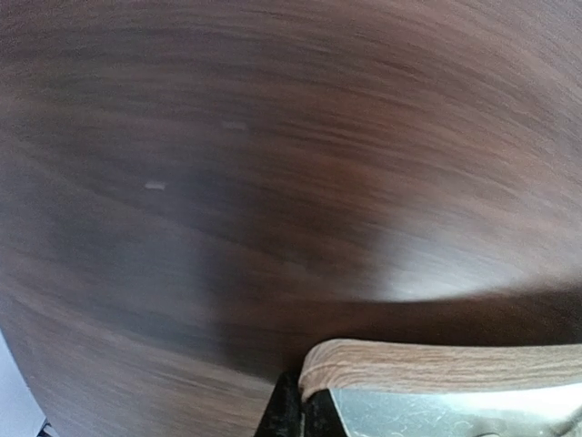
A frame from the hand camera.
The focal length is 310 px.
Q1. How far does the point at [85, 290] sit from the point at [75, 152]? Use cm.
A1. 4.9 cm

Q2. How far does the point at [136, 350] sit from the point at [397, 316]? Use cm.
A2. 9.3 cm

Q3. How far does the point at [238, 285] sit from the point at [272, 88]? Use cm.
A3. 5.2 cm

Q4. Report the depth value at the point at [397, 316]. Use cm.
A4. 8.5 cm.

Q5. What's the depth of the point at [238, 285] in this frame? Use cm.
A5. 8.3 cm, roughly.

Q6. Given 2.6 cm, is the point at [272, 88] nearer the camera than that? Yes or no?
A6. No.

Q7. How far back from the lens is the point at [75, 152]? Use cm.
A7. I'd say 7.1 cm.

